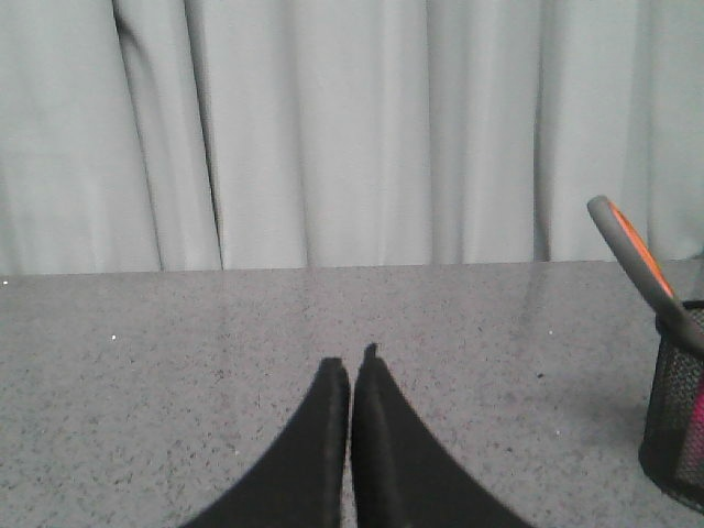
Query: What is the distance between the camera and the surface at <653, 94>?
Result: 66.7 centimeters
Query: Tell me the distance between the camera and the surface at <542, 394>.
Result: 40.8 centimeters
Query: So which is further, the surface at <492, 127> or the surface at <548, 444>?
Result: the surface at <492, 127>
